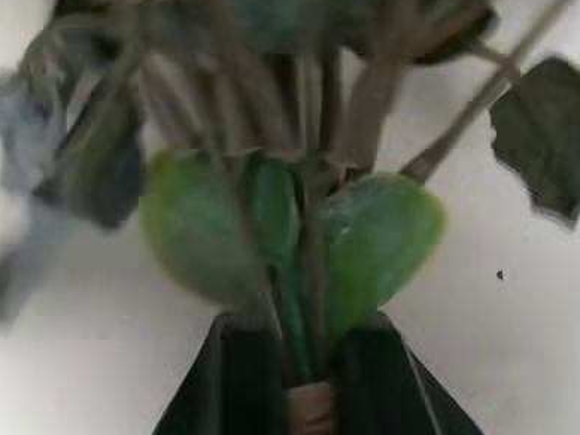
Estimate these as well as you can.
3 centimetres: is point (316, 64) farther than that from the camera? Yes.
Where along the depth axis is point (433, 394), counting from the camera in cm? 7.4
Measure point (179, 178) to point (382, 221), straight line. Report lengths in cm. 2.9
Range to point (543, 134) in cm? 9.4
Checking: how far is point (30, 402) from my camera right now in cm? 10.0
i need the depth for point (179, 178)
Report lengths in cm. 8.5
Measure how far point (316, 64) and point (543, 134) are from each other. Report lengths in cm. 3.8
